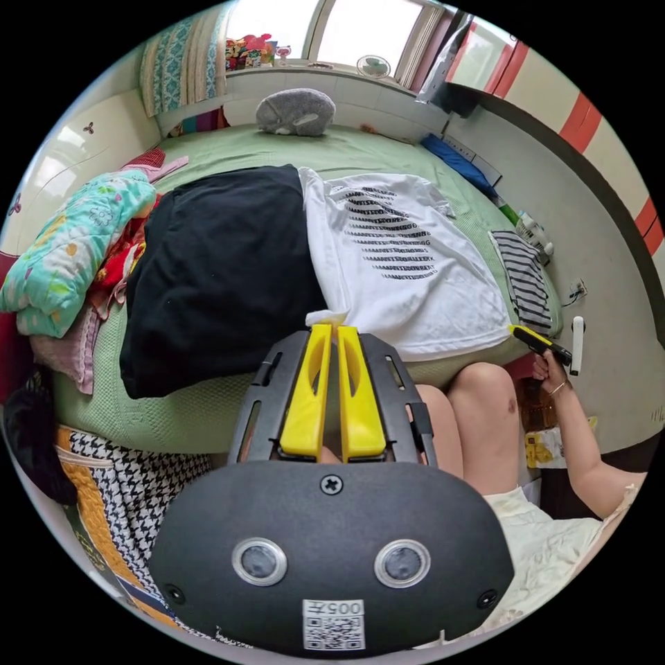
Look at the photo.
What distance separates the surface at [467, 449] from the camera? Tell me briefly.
The surface at [467, 449] sits 318 millimeters from the camera.

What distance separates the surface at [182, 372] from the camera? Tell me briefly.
The surface at [182, 372] sits 204 millimeters from the camera.

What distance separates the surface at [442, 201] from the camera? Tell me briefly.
The surface at [442, 201] sits 657 millimeters from the camera.

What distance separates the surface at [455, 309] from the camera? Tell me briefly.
The surface at [455, 309] sits 445 millimeters from the camera.

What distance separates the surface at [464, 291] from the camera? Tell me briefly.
The surface at [464, 291] sits 479 millimeters from the camera.

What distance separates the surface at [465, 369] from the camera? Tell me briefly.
The surface at [465, 369] sits 421 millimeters from the camera.

